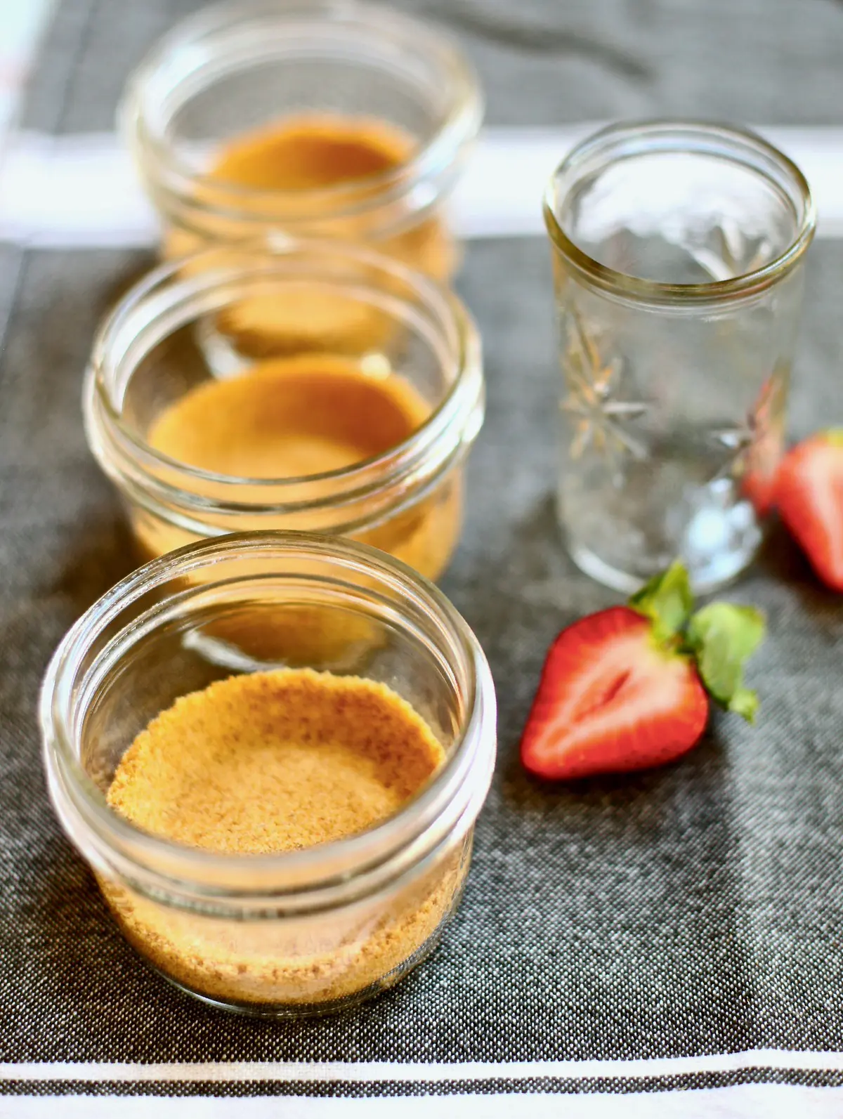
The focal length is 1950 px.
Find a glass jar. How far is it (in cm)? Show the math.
Position in the image: (296, 892)
Edge pixels: (215, 543), (326, 1009)
Size in the image = √((326 - 215)² + (1009 - 543)²) = 479 px
Real size ≈ 9.0 cm
Distance = focal length · real size / size in the image = 1950 · 9.0 / 479 = 36.6 cm
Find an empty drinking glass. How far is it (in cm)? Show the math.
Position in the image: (673, 343)
Edge pixels: (656, 571), (686, 124)
Size in the image = √((686 - 656)² + (571 - 124)²) = 448 px
Real size ≈ 10.0 cm
Distance = focal length · real size / size in the image = 1950 · 10.0 / 448 = 43.5 cm
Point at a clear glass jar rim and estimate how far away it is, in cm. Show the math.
Position in the image: (305, 858)
Edge pixels: (39, 709), (492, 713)
Size in the image = √((492 - 39)² + (713 - 709)²) = 453 px
Real size ≈ 8.4 cm
Distance = focal length · real size / size in the image = 1950 · 8.4 / 453 = 36.2 cm
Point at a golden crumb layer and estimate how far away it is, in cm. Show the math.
Position in the image: (275, 763)
Edge pixels: (111, 787), (433, 740)
Size in the image = √((433 - 111)² + (787 - 740)²) = 325 px
Real size ≈ 6.5 cm
Distance = focal length · real size / size in the image = 1950 · 6.5 / 325 = 39.0 cm
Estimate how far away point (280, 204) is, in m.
0.478
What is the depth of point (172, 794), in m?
0.385
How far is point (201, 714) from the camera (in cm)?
39.6
